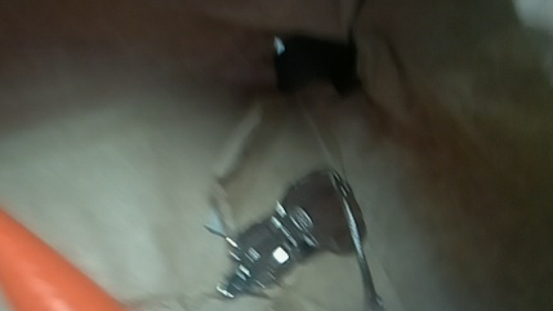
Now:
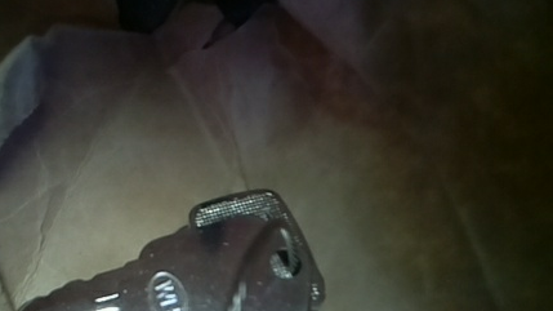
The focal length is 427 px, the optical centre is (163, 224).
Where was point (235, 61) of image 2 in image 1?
[342, 113]
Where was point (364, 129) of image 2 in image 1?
[406, 152]
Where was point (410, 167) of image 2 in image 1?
[428, 172]
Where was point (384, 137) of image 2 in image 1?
[416, 156]
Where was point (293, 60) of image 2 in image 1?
[372, 115]
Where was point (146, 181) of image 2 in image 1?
[293, 173]
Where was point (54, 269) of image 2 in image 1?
[253, 214]
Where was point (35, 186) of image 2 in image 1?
[244, 175]
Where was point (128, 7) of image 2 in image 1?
[283, 78]
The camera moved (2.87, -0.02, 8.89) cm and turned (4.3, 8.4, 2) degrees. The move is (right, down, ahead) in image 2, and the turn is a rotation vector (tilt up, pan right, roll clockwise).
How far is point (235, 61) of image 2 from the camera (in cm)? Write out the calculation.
Same point in image 1: (342, 113)
Lens distortion: small
Without the rotation = (342, 113) rotated by (-4.3, -8.4, -2) degrees = (267, 146)
Disparity in y = 146 - 61 = 85 px
Pixels from centre = 146 - 224 = -78 px
Depth = (focal length * move down - pixels from centre * move ahead) / disparity = (427 * (-0.02) - (-78) * 8.89) / 85 = (-8.54 - (-693.42)) / 85 = 684.88 / 85 = 8.1 cm
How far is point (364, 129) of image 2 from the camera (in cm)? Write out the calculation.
Same point in image 1: (406, 152)
Lens distortion: too large to triangulate
Estimated depth ~ 7.5 cm
